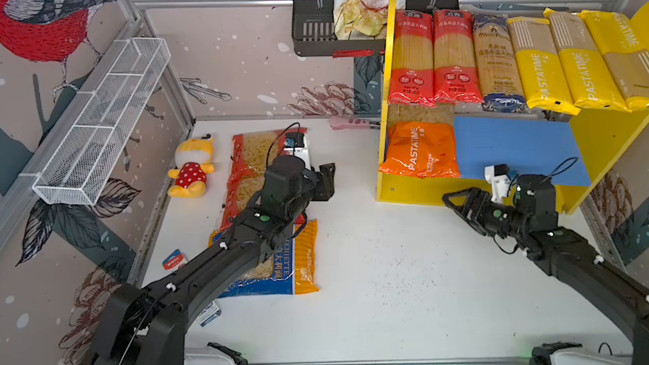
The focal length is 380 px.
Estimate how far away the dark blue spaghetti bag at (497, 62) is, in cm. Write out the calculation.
True size: about 8.5 cm
Opposite edges: (476, 66), (518, 59)
Size in the image = sqrt((518 - 476)^2 + (66 - 59)^2) = 43 px
Distance from the camera = focal length * true size / size in the image = 380 * 8.5 / 43 = 75.1 cm
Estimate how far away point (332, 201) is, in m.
1.02
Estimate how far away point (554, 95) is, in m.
0.67
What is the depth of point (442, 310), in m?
0.85
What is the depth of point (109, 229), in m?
0.89
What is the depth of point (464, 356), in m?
0.79
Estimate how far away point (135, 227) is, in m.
1.00
